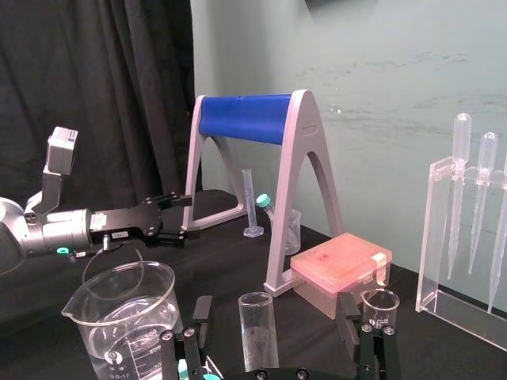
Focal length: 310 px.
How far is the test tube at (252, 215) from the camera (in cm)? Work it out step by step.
Real span ≈ 11.3 cm
Edge pixels: (252, 181), (253, 236)
Apparent span = √((253 − 252)² + (236 − 181)²) = 55 px
Depth = focal length × real span ÷ apparent span = 310 × 11.3 ÷ 55 = 63.7 cm
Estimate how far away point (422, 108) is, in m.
0.644
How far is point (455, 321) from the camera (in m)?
0.364
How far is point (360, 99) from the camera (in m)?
0.760
